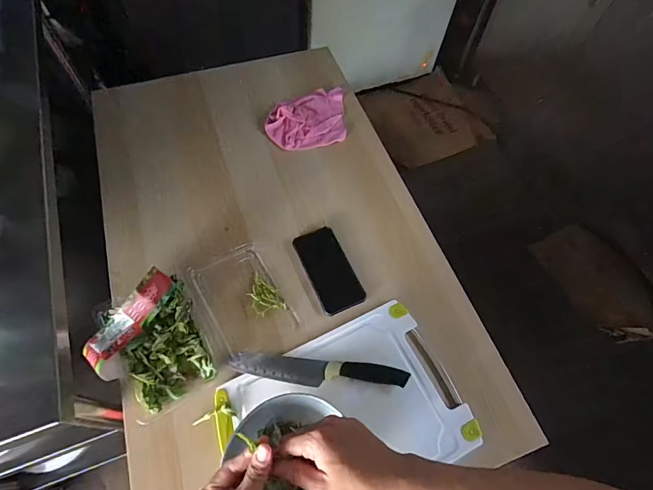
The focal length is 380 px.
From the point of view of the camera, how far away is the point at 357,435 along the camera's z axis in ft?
1.190

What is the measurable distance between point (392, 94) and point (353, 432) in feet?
6.394

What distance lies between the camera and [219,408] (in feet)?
1.880

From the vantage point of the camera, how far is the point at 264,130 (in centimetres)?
86.2

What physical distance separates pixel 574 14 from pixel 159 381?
178.0cm

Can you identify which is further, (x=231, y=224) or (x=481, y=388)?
(x=231, y=224)

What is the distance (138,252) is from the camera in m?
0.696

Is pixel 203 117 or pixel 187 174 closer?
pixel 187 174

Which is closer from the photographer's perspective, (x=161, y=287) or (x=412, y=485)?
(x=412, y=485)

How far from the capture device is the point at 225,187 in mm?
789

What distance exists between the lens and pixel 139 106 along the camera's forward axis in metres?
0.872

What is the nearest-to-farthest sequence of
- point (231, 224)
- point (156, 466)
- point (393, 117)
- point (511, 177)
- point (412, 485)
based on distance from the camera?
point (412, 485) → point (156, 466) → point (231, 224) → point (511, 177) → point (393, 117)

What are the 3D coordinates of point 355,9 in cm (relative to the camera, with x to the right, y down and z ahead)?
(14.4, -117.3, 188.7)

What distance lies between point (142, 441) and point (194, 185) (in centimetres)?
47.3

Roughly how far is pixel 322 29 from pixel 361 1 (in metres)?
0.269

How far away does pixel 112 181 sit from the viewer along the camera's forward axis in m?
0.771

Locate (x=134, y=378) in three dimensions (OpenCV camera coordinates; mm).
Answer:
(-293, 204, 580)

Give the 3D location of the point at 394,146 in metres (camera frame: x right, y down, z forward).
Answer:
(0.372, -0.534, 2.055)

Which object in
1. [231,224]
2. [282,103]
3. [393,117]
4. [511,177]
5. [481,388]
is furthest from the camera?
[393,117]

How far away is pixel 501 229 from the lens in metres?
1.666

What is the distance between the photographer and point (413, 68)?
6.374 ft

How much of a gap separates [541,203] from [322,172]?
3.656 ft

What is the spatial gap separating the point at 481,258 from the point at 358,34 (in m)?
1.287
